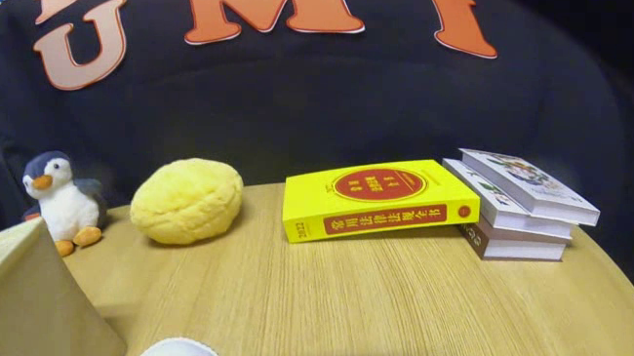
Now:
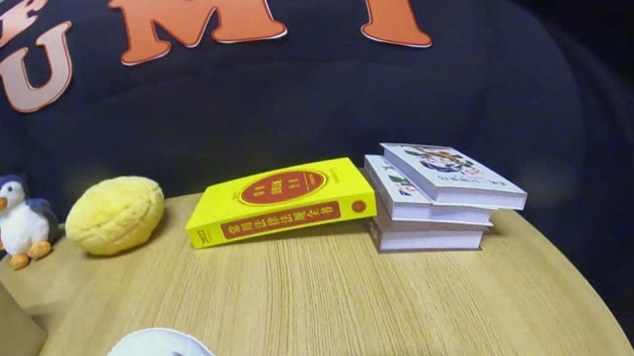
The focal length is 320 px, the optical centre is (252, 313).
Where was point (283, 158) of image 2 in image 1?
[356, 154]
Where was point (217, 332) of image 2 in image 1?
[347, 338]
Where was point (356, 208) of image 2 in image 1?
[461, 213]
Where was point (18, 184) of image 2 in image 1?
[65, 162]
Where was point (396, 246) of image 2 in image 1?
[496, 253]
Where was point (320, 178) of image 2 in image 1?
[417, 179]
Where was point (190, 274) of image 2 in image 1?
[294, 271]
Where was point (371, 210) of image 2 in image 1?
[474, 216]
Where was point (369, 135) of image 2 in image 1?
[437, 137]
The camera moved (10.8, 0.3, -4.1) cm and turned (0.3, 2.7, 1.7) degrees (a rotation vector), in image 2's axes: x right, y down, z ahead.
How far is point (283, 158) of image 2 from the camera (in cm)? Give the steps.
In image 1: (356, 154)
Lens distortion: too large to triangulate
Depth ≈ 60.6 cm
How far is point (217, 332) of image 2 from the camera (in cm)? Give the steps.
In image 1: (347, 338)
Lens distortion: small
Corrected for the turn = (347, 338) rotated by (-0.3, -2.7, -1.7) degrees = (332, 337)
Disparity in x = 332 - 217 = 115 px
Pixels from centre = 332 - 252 = 80 px
Depth = (focal length × move right - pixels from centre × move ahead) / disparity = (320 × 10.8 - 80 × (-4.1)) / 115 = (3456 - (-328)) / 115 = 3784 / 115 = 32.9 cm
